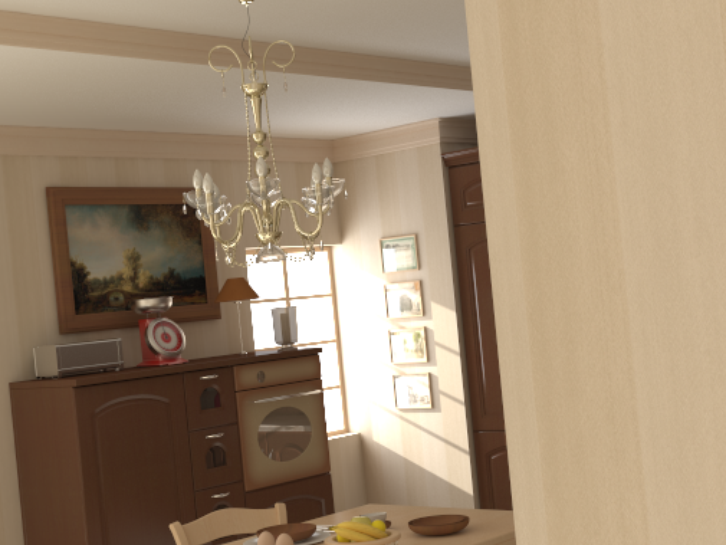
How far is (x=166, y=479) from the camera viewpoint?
224 inches

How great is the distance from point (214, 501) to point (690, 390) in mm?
4608

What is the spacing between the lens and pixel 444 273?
22.7ft

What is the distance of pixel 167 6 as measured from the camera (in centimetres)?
427

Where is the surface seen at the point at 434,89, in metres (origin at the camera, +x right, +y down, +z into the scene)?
(0.33, -0.84, 5.90)

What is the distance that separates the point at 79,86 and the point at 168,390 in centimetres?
148

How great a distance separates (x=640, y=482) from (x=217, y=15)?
3.24m

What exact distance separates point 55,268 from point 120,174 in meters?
0.63

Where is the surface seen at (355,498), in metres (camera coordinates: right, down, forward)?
(-0.04, 1.30, 7.31)

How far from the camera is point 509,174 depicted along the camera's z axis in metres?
1.67

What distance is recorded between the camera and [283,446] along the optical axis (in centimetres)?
625

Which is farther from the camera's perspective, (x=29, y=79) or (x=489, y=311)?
(x=489, y=311)

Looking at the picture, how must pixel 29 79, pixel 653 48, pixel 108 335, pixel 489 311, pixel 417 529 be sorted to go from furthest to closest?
pixel 489 311 → pixel 108 335 → pixel 29 79 → pixel 417 529 → pixel 653 48

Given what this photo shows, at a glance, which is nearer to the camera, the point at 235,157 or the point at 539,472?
the point at 539,472

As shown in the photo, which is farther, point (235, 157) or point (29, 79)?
point (235, 157)

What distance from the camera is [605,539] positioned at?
5.23 feet

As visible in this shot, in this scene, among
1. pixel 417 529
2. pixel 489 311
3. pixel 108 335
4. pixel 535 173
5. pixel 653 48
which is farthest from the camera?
pixel 489 311

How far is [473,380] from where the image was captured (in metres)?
6.86

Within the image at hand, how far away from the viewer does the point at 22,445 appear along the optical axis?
5.65 metres

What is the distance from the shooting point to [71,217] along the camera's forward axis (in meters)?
6.00

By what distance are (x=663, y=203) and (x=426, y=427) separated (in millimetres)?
5610

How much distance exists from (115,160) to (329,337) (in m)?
1.84

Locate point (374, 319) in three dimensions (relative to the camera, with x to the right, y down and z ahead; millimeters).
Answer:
(66, 272, 7268)
